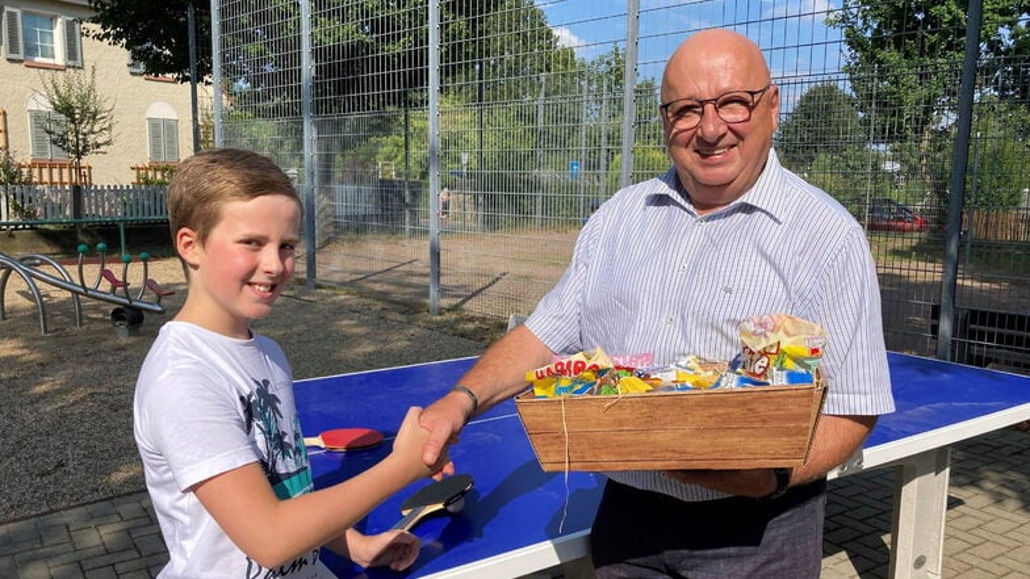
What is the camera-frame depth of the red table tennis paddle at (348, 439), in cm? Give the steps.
Edge pixels: (303, 441), (384, 437)
Actual size across the line of sight ≈ 28.1 cm
Apparent size = √((384 - 303)² + (441 - 437)²) = 81 px
Focal length ≈ 820 px
Depth = focal length × actual size / apparent size = 820 × 28.1 / 81 = 284.5 cm
